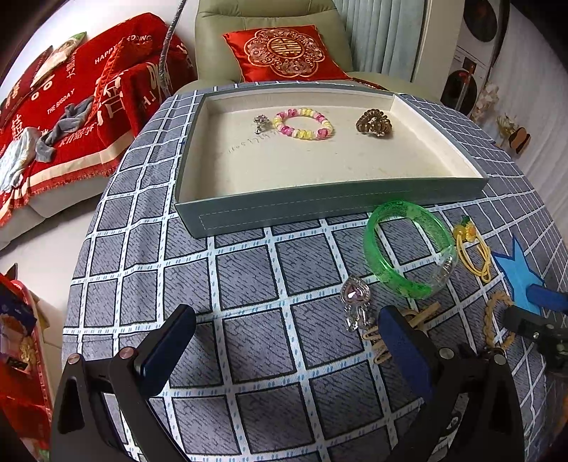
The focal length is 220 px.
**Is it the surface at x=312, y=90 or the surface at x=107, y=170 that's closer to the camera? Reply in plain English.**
The surface at x=312, y=90, I think.

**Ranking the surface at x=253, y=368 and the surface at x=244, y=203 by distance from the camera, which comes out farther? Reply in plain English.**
The surface at x=244, y=203 is farther.

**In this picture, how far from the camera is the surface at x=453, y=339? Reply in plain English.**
Roughly 10.4 cm from the viewpoint.

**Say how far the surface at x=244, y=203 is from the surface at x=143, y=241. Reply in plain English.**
approx 8.9 cm

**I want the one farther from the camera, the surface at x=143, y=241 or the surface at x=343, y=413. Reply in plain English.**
The surface at x=143, y=241 is the farther one.

